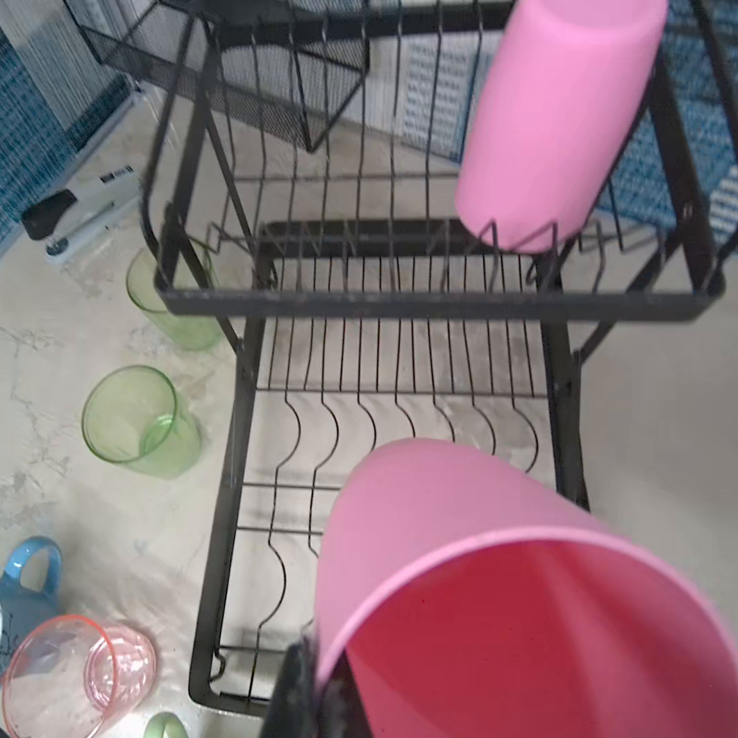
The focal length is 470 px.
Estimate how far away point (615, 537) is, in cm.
7.6
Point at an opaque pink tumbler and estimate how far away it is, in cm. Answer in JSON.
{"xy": [573, 62], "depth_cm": 19.9}
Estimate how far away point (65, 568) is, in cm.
45.0
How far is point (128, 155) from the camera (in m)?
0.647
